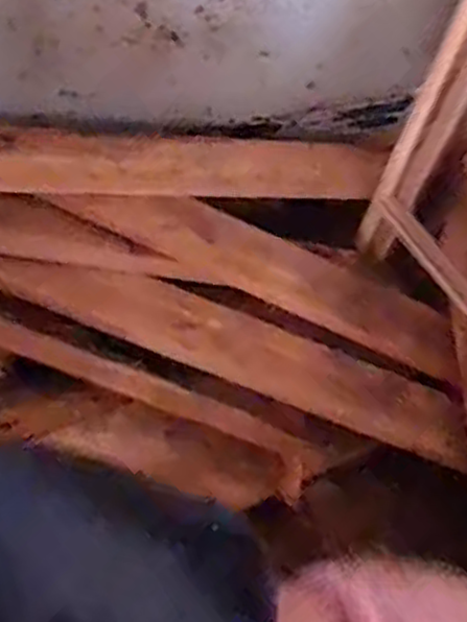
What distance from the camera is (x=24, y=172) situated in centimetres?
60.7

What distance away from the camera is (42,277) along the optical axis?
628 millimetres

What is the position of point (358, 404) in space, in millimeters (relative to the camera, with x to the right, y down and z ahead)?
(100, 73, 627)

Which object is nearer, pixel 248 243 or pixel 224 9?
pixel 224 9

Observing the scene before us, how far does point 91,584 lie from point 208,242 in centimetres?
37.7

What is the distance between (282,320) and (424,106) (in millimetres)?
212

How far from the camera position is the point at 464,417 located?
24.11 inches

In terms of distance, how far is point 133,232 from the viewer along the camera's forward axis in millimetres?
631

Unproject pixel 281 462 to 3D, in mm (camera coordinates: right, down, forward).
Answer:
(39, 116, 633)

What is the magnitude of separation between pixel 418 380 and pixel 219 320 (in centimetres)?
16.7

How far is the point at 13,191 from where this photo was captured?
607 millimetres

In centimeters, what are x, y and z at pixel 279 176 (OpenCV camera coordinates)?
(4.0, -11.6, 66.0)

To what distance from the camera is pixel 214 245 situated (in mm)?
640

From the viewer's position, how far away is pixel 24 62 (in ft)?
1.919

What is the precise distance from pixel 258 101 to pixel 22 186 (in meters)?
0.212

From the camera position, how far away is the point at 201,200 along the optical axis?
0.641 metres

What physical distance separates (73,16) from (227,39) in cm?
12.3

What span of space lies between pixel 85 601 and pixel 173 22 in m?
0.435

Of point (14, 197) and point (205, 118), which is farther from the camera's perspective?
point (205, 118)

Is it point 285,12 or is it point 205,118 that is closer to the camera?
point 285,12

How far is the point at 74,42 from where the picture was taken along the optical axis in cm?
58.1
